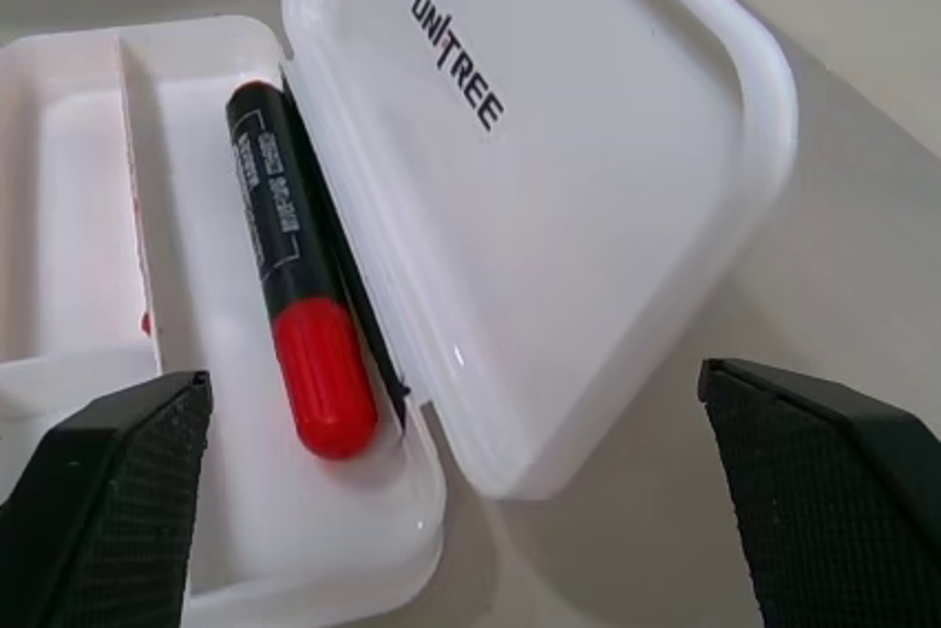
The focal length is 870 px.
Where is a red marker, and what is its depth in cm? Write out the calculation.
Location: (316, 339)
Opposite edges: (262, 280), (334, 261)
Apparent size = sqrt((334 - 262)^2 + (280 - 261)^2) = 74 px
True size ≈ 1.6 cm
Depth = focal length * true size / apparent size = 870 * 1.6 / 74 = 18.8 cm
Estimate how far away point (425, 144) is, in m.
0.182
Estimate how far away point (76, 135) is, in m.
0.237
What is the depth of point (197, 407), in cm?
10.1
